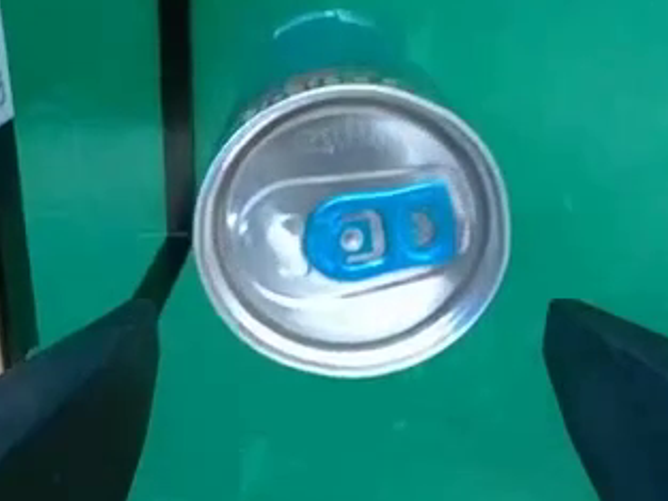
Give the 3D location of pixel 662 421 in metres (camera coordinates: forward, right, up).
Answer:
(0.081, 0.037, -0.019)

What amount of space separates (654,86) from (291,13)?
129mm

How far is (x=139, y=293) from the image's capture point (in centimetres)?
27.3

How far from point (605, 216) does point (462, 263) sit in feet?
0.529

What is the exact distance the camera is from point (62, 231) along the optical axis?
0.860ft

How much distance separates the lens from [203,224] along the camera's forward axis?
119 millimetres

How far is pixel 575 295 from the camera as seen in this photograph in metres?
0.276

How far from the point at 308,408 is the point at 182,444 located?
0.191 ft

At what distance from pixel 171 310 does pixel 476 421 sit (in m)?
0.136

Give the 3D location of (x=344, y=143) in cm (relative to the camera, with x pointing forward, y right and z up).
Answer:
(11.6, 0.2, 1.8)

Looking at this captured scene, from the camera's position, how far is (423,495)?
31.4 centimetres

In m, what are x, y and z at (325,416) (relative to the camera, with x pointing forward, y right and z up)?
(0.297, -0.004, -0.070)

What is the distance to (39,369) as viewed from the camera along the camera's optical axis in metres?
0.079

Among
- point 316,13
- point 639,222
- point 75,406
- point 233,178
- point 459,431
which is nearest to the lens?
point 75,406

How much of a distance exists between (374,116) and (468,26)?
0.138m

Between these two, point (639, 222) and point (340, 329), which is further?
point (639, 222)

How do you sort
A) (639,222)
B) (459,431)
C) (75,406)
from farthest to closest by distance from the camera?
(459,431) > (639,222) > (75,406)

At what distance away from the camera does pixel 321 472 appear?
0.308 metres

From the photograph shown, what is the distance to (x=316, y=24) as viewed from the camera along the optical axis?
0.234 meters

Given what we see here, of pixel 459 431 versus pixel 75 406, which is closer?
pixel 75 406

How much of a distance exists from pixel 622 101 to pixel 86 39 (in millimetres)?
189

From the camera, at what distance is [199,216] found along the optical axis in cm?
11.9

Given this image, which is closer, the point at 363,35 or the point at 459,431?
the point at 363,35
